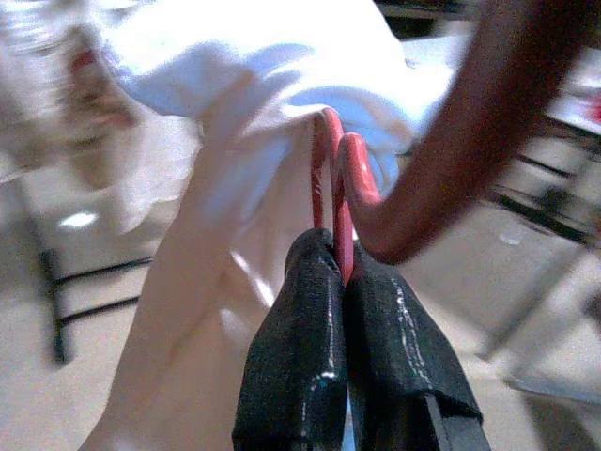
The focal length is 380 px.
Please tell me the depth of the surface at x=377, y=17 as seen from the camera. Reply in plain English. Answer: The surface at x=377, y=17 sits 0.167 meters from the camera.
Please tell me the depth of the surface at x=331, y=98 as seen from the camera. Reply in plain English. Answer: The surface at x=331, y=98 sits 0.128 meters from the camera.
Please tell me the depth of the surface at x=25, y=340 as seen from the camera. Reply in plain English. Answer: The surface at x=25, y=340 sits 0.877 meters from the camera.
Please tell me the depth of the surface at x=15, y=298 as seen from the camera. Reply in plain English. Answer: The surface at x=15, y=298 sits 0.944 meters from the camera.
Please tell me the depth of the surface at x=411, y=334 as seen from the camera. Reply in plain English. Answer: The surface at x=411, y=334 sits 0.062 meters from the camera.
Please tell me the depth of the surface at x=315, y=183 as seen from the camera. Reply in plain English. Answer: The surface at x=315, y=183 sits 0.114 meters from the camera.
